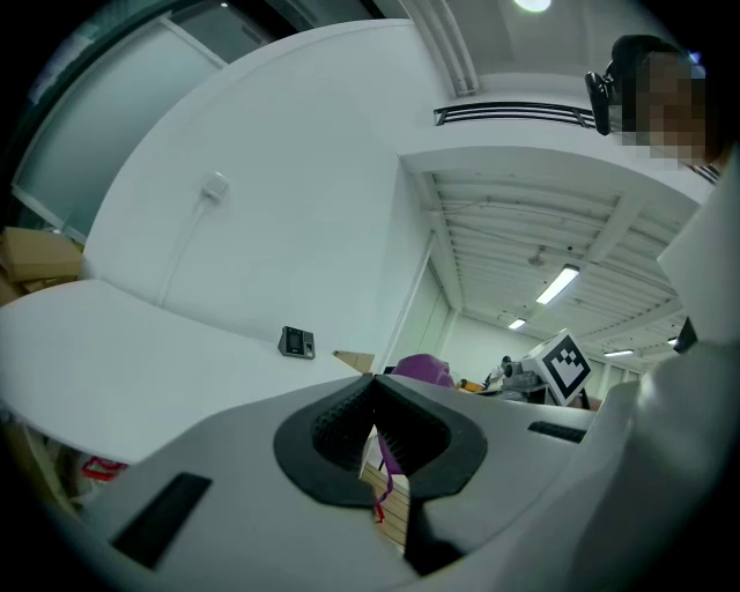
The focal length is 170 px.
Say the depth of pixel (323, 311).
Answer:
112.8 cm
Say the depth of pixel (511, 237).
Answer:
184.6 cm
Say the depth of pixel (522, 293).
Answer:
279.7 cm
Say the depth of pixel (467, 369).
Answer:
399.5 cm
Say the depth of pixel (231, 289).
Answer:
65.7 cm
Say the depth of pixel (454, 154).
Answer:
105.8 cm
